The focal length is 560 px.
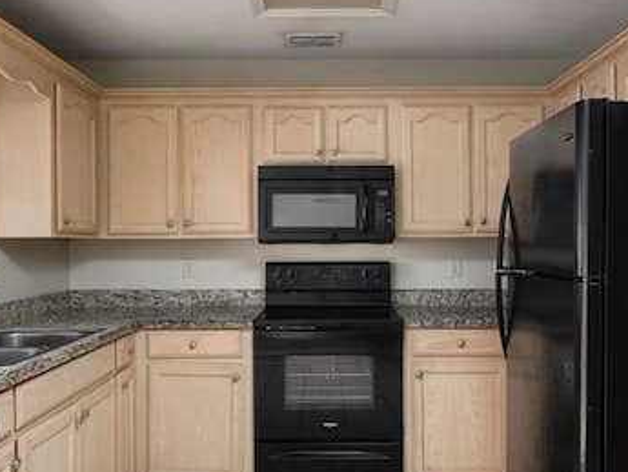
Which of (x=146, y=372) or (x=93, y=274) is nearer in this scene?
(x=146, y=372)

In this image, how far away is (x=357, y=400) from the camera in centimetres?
276

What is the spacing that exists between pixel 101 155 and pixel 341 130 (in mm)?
1347

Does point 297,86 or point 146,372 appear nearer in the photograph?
point 146,372

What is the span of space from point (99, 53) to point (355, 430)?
2.58 metres

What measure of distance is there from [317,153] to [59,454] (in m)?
1.89

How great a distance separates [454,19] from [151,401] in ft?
7.98

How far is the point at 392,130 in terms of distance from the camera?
3100 millimetres

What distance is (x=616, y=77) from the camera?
234 cm

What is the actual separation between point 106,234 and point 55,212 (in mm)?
473

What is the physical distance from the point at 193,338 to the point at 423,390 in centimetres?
119

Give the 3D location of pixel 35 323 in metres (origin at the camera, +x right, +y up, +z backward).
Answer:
(-1.41, -0.45, -2.86)

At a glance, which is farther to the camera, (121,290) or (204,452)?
(121,290)

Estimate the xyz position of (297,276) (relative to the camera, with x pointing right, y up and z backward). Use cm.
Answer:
(-9, -24, -332)

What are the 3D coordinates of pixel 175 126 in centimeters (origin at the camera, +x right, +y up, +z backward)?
(-77, 61, -314)

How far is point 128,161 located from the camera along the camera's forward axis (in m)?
3.15

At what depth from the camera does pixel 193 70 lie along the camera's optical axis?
135 inches

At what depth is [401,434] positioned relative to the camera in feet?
9.02

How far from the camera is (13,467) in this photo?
1704 millimetres

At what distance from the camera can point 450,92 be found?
3.08 metres

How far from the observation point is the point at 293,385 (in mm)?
2765
